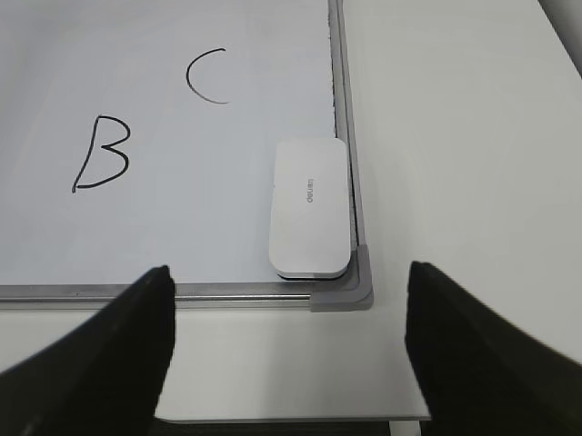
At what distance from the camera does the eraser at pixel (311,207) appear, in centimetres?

34.2 cm

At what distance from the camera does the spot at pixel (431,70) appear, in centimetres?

47.7 cm

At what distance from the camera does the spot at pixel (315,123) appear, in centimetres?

43.3 cm

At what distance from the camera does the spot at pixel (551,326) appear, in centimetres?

31.1 cm

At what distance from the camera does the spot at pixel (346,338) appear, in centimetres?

31.5 cm

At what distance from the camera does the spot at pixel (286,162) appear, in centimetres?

37.2 cm

